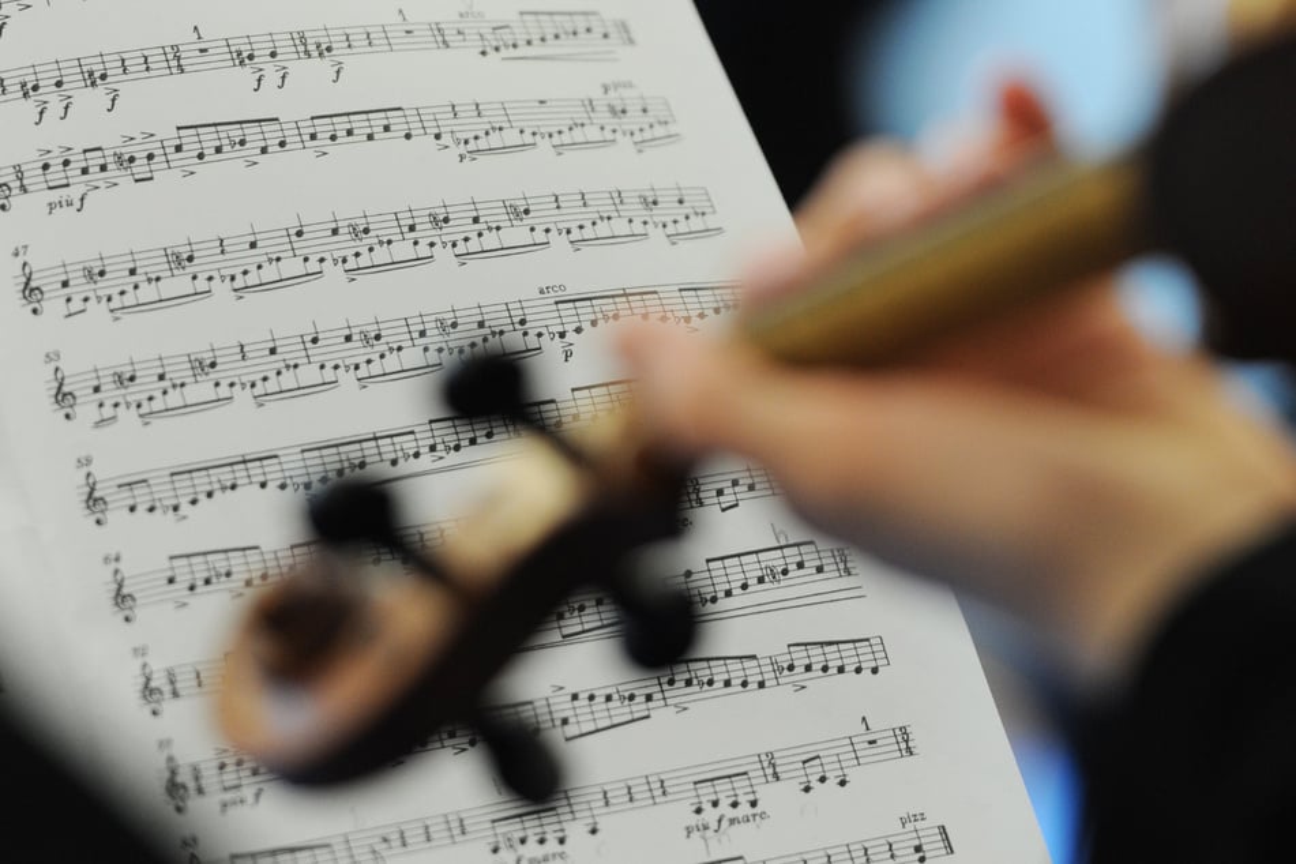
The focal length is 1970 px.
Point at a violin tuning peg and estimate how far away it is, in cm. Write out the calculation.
Position in the image: (365, 522)
Edges: (319, 495), (450, 581)
Span in the image = sqrt((450 - 319)^2 + (581 - 495)^2) = 157 px
Real span: about 3.3 cm
Distance from the camera = focal length * real span / span in the image = 1970 * 3.3 / 157 = 41.4 cm
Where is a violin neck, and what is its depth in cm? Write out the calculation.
Position in the image: (965, 266)
Edges: (761, 348), (1141, 192)
Span in the image = sqrt((1141 - 761)^2 + (348 - 192)^2) = 411 px
Real span: about 7.2 cm
Distance from the camera = focal length * real span / span in the image = 1970 * 7.2 / 411 = 34.5 cm
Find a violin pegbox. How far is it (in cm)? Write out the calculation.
Position in the image: (449, 604)
Edges: (232, 739), (682, 473)
Span in the image = sqrt((682 - 232)^2 + (739 - 473)^2) = 523 px
Real span: about 10.9 cm
Distance from the camera = focal length * real span / span in the image = 1970 * 10.9 / 523 = 41.1 cm
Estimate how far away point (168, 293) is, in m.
0.553
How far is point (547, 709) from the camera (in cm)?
52.7
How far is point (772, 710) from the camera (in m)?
0.546
